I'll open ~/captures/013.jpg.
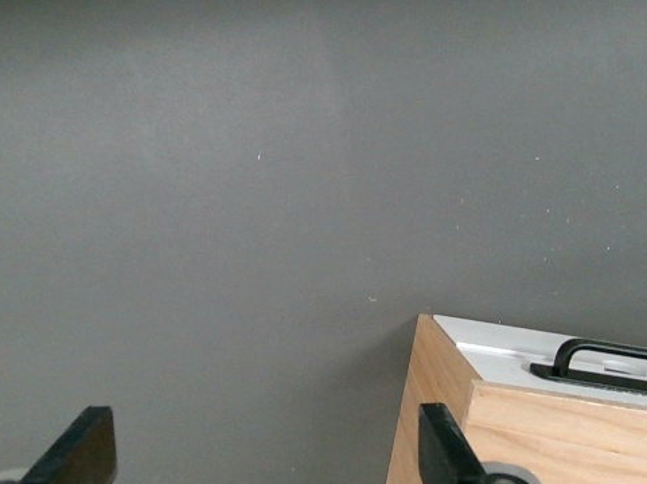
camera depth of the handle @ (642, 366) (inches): 17
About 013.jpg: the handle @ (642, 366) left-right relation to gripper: right
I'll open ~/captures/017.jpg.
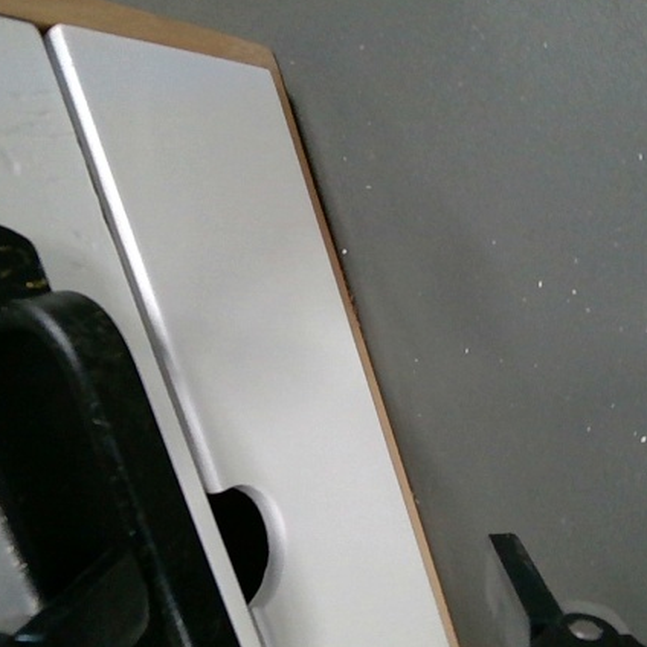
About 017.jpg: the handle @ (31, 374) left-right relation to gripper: left
